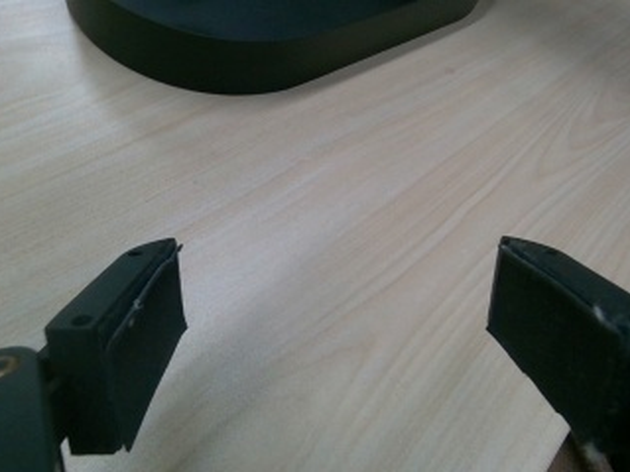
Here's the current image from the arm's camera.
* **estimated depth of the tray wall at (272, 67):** 19 centimeters.
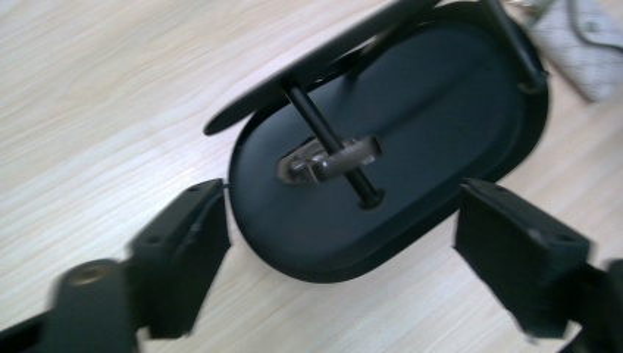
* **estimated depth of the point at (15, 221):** 23 centimeters.
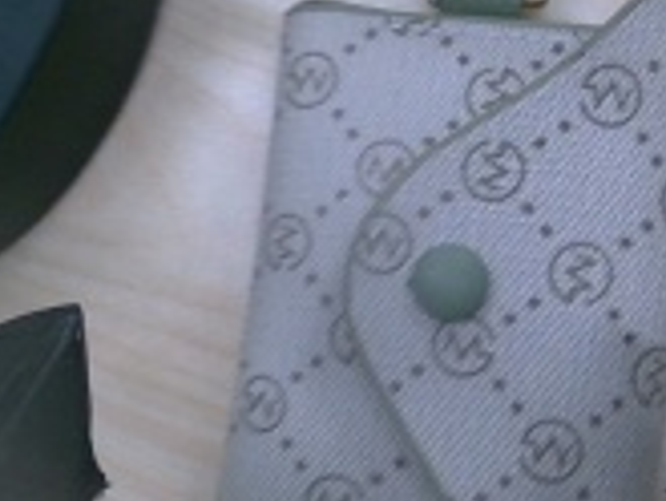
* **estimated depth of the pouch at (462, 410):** 12 centimeters.
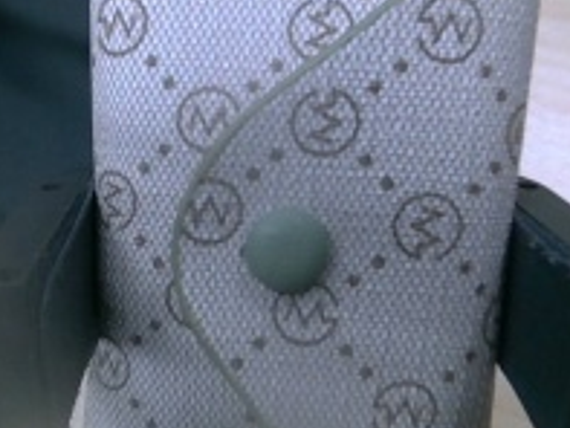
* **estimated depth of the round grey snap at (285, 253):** 8 centimeters.
